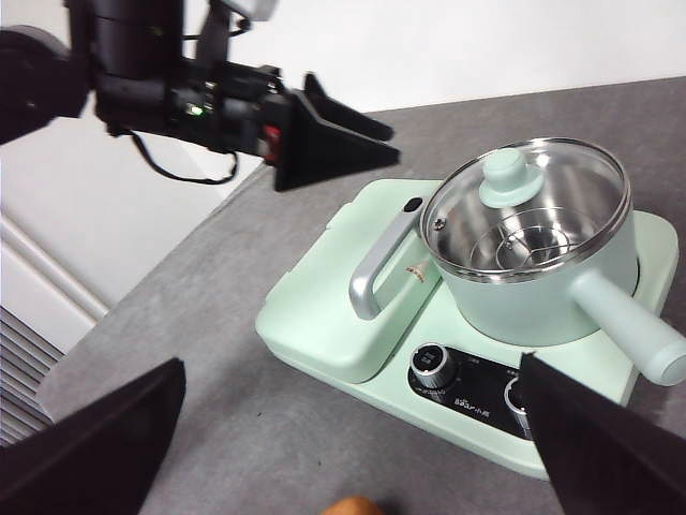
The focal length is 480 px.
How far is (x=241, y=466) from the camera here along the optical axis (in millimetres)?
497

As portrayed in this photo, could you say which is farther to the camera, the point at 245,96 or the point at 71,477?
the point at 245,96

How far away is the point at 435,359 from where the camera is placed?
0.395m

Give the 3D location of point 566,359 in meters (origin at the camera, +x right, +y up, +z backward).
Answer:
(0.162, -0.079, -0.367)

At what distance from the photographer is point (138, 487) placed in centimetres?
10.1

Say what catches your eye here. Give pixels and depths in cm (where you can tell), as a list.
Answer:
- steamer (536, 291): 33.8 cm
- potato (354, 508)

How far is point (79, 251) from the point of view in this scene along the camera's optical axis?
1.325 m

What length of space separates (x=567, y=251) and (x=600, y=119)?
40.2 centimetres

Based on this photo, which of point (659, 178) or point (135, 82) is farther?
point (659, 178)

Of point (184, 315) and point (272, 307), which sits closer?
point (272, 307)

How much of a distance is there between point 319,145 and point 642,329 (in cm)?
23.2

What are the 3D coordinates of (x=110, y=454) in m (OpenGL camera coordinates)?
(-0.045, -0.037, -0.091)

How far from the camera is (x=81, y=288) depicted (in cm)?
134.5

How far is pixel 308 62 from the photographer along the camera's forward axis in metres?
0.982

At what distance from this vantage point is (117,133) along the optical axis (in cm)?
34.0

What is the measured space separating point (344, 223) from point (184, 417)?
0.303 metres

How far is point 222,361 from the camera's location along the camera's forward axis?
0.630m

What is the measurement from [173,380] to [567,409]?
87 millimetres
